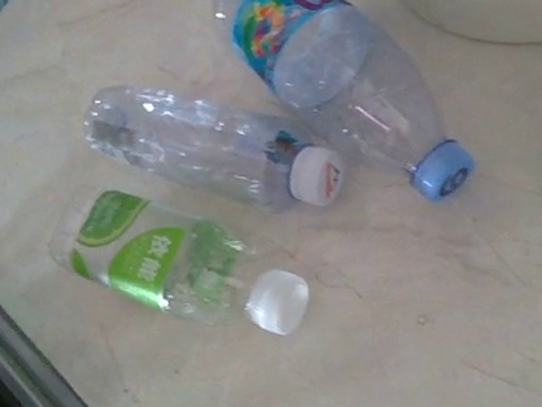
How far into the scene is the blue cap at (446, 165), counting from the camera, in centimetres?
29.6 cm
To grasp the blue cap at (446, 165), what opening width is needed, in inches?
1.2 in
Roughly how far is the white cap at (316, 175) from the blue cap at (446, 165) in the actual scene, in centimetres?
7.0 cm
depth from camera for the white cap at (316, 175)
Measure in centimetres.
32.3 cm
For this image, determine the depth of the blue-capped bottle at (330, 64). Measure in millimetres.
319 mm
